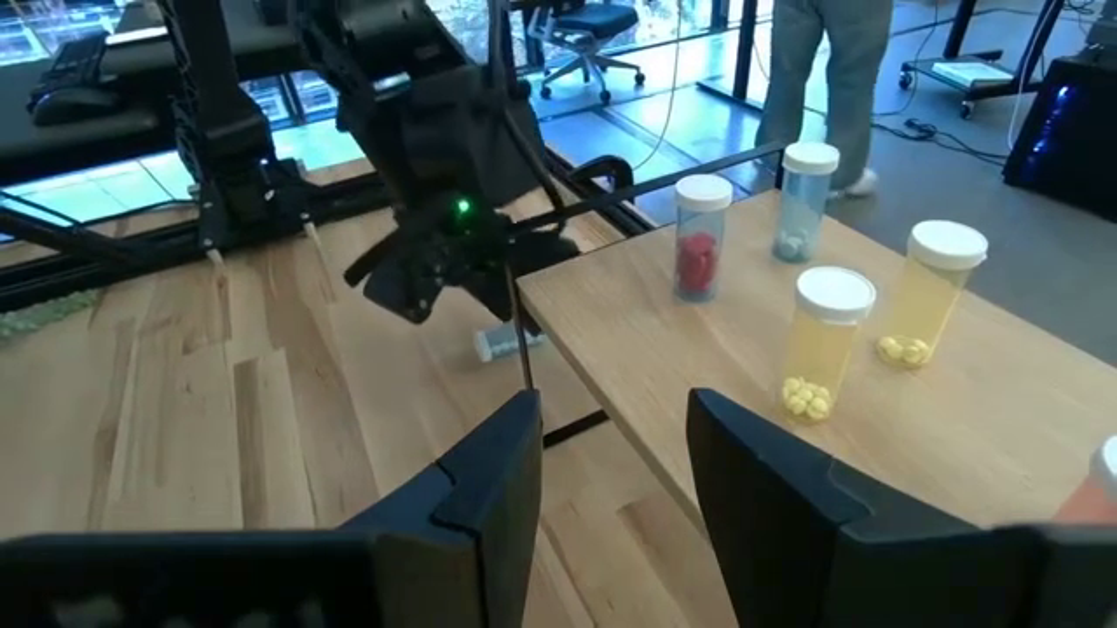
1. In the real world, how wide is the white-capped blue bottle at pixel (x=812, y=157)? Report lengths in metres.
Looks like 0.022 metres.
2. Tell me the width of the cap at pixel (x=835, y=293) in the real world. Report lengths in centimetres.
2.6 centimetres
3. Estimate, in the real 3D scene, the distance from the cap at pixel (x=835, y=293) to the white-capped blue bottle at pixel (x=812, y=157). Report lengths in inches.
About 4.5 inches.
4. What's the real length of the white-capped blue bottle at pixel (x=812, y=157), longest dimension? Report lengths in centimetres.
Roughly 6.6 centimetres.
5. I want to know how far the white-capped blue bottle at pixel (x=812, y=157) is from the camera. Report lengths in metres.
0.283 metres from the camera.
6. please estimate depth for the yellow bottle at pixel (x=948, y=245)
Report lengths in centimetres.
Maybe 21.9 centimetres.
